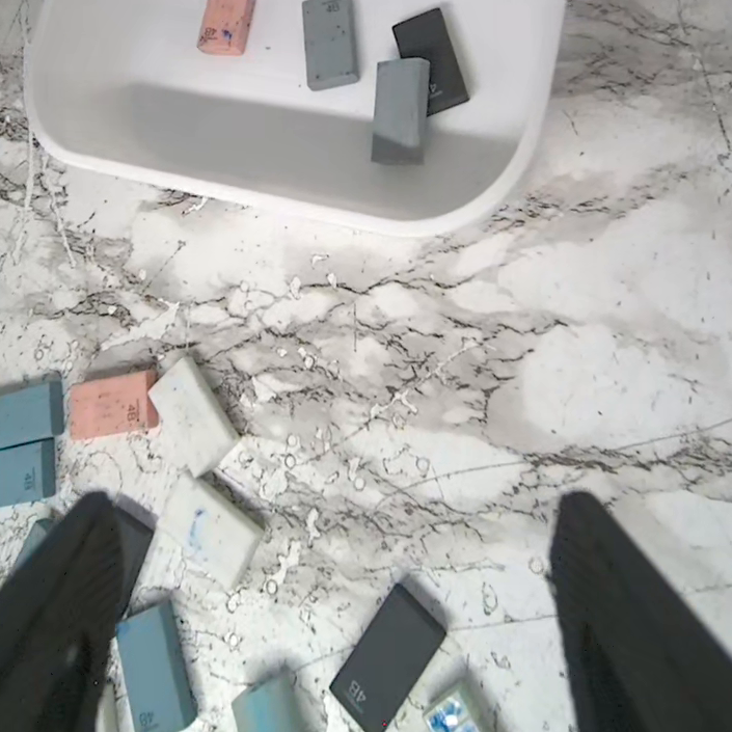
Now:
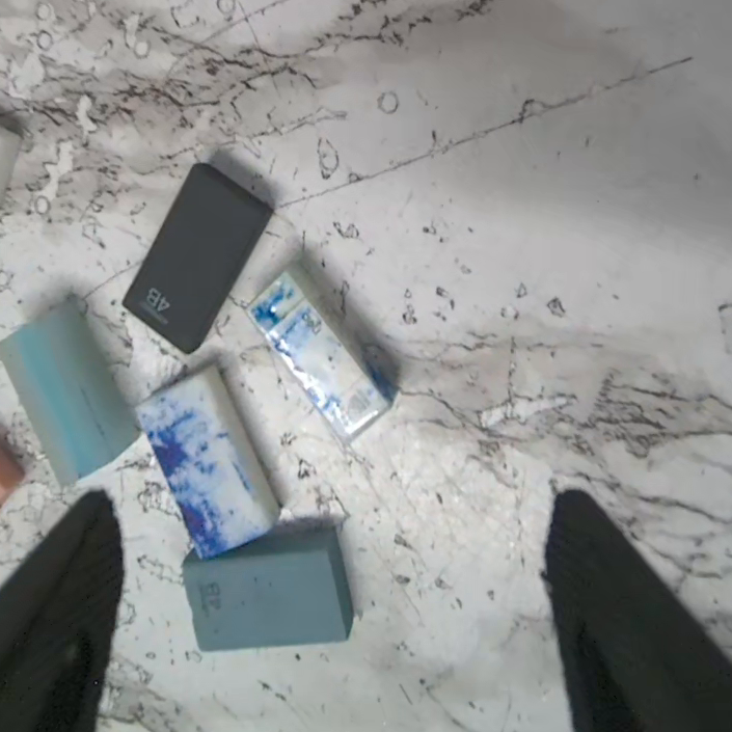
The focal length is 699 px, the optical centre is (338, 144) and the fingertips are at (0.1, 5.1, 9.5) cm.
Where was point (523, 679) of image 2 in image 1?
out of view
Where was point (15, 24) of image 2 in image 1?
[270, 444]
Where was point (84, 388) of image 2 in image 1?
out of view
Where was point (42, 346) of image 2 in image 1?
[265, 714]
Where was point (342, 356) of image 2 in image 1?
out of view
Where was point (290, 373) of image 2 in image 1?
out of view
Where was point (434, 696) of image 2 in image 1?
out of view
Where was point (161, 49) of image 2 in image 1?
[373, 487]
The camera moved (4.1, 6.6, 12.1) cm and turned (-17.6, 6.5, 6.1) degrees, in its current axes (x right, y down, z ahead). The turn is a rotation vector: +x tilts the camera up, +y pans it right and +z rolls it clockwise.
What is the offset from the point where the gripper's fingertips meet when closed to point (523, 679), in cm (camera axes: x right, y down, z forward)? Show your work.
Match in image 1: out of view, so can't triangulate
Depth by eye ≈ 18.5 cm
Right of the camera ≈ 4.9 cm
Down from the camera ≈ 13.2 cm
From the fingertips = (right, down, depth) - fingertips = (4.9, 13.2, 18.5) - (0.1, 5.1, 9.5) = (4.8, 8.1, 9.0) cm
Between the fingers? no
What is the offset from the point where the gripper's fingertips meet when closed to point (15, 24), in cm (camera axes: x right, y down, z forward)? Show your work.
Match in image 1: (270, 444)
Lens distortion: small
Without the rotation = (270, 444) rotated by (17.6, -6.5, -6.1) degrees = (216, 225)
Disparity in x = 216 - 15 = 201 px
Pixels from centre = 216 - 338 = -122 px
Depth = (focal length * move right - pixels from centre * move ahead) / disparity = (699 * 4.1 - (-122) * 12.1) / 201 = (2865.9 - (-1476.2)) / 201 = 4342.1 / 201 = 21.6 cm
Right of the camera ≈ -10.0 cm
Down from the camera ≈ -3.4 cm
From the fingertips = (right, down, depth) - fingertips = (-10.0, -3.4, 21.6) - (0.1, 5.1, 9.5) = (-10.1, -8.5, 12.1) cm
Between the fingers? no
